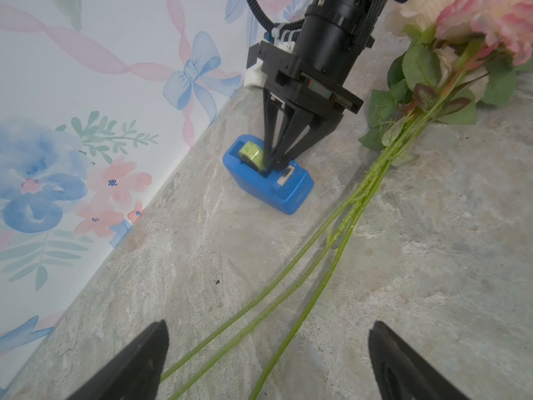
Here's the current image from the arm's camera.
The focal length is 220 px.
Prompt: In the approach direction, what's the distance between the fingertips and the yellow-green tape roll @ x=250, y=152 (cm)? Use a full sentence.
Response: The remaining forward travel before the fingers are even with the yellow-green tape roll @ x=250, y=152 is 20.3 cm.

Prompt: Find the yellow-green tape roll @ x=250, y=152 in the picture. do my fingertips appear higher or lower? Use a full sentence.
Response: In the picture, the fingertips appear lower than the yellow-green tape roll @ x=250, y=152.

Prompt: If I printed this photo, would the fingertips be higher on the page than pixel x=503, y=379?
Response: Yes.

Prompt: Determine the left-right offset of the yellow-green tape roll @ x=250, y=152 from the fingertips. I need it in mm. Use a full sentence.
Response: The lateral offset of the yellow-green tape roll @ x=250, y=152 from the gripper fingertips is 22 mm to the left.

